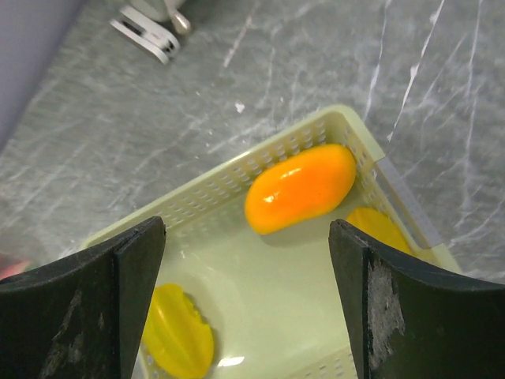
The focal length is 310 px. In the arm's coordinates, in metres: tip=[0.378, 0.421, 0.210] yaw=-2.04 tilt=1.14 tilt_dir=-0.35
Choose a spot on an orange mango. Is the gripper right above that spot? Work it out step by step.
Orange mango: at (305, 185)
Spot straight below the gripper: (299, 245)
Gap right in the picture ≈ 0.013 m
Gap up in the picture ≈ 0.054 m
Picture right, in the arm's axes = (cos(yaw), sin(yaw)) = (cos(-2.04), sin(-2.04)) = (-0.452, -0.892)
Picture up, in the arm's axes = (-sin(yaw), cos(yaw)) = (0.892, -0.452)
Move = gap right * picture right + gap up * picture up = 0.013 * (-0.452, -0.892) + 0.054 * (0.892, -0.452) = (0.042, -0.036) m
Target = tip + move = (0.378, 0.421) + (0.042, -0.036) = (0.420, 0.385) m
Distance to move = sqrt(0.042^2 + (-0.036)^2) = 0.055 m
Lined up (within 0.02 m)? 0.055 >= 0.02, so no
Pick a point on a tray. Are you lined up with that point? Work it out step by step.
Tray: at (265, 292)
Spot straight below the gripper: (299, 245)
Gap right in the picture ≈ -0.037 m
Gap up in the picture ≈ -0.049 m
Picture right, in the arm's axes = (cos(yaw), sin(yaw)) = (cos(-2.04), sin(-2.04)) = (-0.452, -0.892)
Picture up, in the arm's axes = (-sin(yaw), cos(yaw)) = (0.892, -0.452)
Move = gap right * picture right + gap up * picture up = -0.037 * (-0.452, -0.892) + (-0.049) * (0.892, -0.452) = (-0.027, 0.055) m
Target = tip + move = (0.378, 0.421) + (-0.027, 0.055) = (0.351, 0.476) m
Distance to move = sqrt((-0.027)^2 + 0.055^2) = 0.061 m
Lined up (within 0.02 m)? 0.061 >= 0.02, so no
